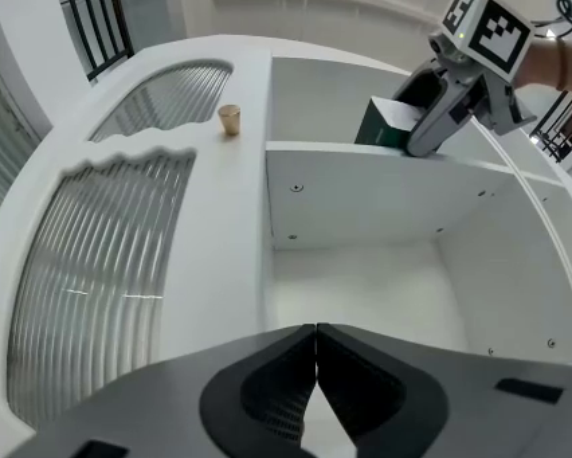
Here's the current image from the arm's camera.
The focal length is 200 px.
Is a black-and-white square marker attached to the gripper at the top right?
Yes, it is.
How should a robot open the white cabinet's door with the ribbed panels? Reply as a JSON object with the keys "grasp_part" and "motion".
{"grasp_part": "small round knob", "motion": "grip gently and swing the door slowly on its hinges"}
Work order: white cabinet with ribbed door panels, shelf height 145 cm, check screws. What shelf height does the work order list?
145 cm
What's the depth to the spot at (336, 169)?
21.1 cm
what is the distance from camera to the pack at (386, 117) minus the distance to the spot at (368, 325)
-13.4 cm
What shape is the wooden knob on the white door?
Round, like a short cylinder
